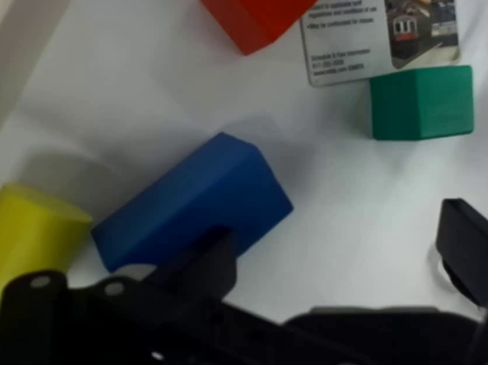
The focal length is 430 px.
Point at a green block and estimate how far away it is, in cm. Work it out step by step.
Pixel: (422, 96)
Edges: (420, 69), (425, 138)
Size in pixels = sqrt((425 - 420)^2 + (138 - 69)^2) = 69 px
Actual size ≈ 2.8 cm
Distance = focal length * actual size / size in pixels = 430 * 2.8 / 69 = 17.4 cm
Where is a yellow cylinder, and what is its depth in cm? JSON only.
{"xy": [34, 229], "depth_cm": 12.4}
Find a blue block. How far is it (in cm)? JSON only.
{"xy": [220, 189], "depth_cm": 14.1}
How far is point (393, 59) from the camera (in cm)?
19.6
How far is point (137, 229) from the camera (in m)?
0.139
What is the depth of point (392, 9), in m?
0.194
